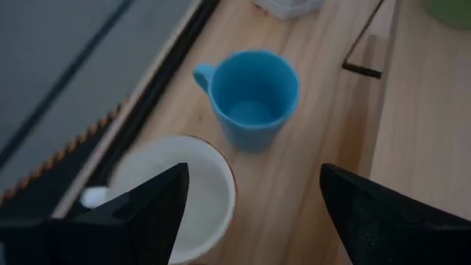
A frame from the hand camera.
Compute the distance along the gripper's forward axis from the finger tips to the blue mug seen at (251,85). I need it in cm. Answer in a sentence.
Looking down the gripper's axis, the fingertips are behind the blue mug seen at (251,85) by 18.7 cm.

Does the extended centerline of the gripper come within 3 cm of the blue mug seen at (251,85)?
yes

